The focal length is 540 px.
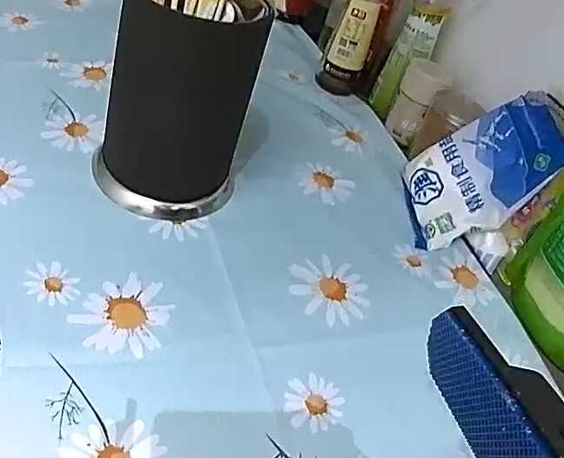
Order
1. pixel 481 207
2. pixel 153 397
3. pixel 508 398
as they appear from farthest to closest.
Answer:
pixel 481 207
pixel 153 397
pixel 508 398

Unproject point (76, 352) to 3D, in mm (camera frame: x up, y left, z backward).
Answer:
(-77, 122, -303)

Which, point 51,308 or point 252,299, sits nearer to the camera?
point 51,308

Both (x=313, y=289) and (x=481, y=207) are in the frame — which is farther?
(x=481, y=207)

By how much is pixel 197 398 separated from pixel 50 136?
26.9cm

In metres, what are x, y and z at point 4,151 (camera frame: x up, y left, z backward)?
(0.061, 0.230, -0.403)

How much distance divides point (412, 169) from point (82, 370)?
36.1 centimetres

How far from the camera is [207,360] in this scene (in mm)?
330

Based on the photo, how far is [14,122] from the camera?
43.4cm

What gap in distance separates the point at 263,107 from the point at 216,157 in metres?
0.191

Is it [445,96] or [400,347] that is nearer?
[400,347]

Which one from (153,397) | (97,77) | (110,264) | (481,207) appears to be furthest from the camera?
(97,77)

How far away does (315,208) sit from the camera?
47.2cm

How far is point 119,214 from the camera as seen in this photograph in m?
0.396

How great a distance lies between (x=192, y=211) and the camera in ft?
1.369

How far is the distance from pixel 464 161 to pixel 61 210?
1.176 feet

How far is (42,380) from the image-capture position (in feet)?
0.925

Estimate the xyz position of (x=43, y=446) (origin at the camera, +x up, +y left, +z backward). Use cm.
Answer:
(-12.1, 12.4, -25.4)

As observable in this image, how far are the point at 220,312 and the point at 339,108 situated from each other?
342 mm

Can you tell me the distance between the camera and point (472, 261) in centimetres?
48.2

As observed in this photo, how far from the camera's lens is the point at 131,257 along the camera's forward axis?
37.1 centimetres

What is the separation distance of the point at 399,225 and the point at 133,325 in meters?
0.264

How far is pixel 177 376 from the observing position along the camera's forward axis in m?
0.315
